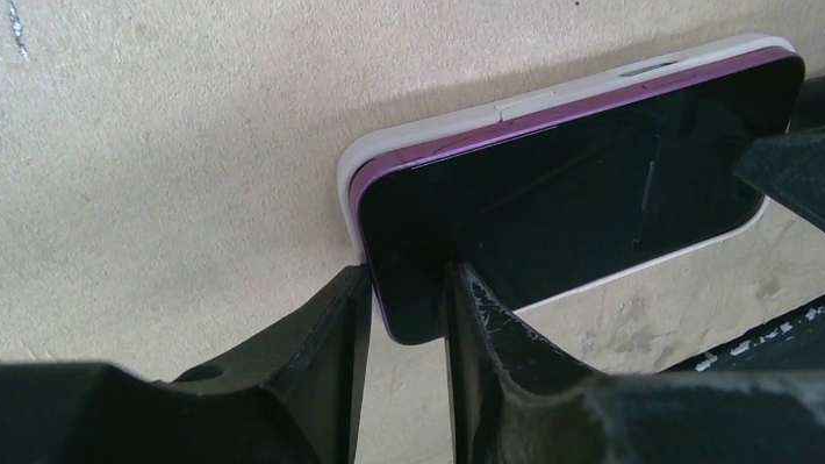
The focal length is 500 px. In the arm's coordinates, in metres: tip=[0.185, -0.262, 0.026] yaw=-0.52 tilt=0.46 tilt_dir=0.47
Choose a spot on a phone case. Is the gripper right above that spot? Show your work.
Phone case: at (540, 106)
Where the gripper would land: (410, 274)
Error right in the image ~ 0.040 m
Error up in the image ~ 0.046 m
Image right, in the arm's axes = (cos(yaw), sin(yaw)) = (cos(-0.52), sin(-0.52)) = (0.868, -0.497)
Image up, in the arm's axes = (-sin(yaw), cos(yaw)) = (0.497, 0.868)
Move = error right * image right + error up * image up = 0.040 * (0.868, -0.497) + 0.046 * (0.497, 0.868) = (0.058, 0.020) m
Target = tip + move = (0.185, -0.262) + (0.058, 0.020) = (0.243, -0.242) m
Length of the move = sqrt(0.058**2 + 0.020**2) = 0.061 m
Lined up (within 0.02 m)? 0.061 >= 0.02, so no
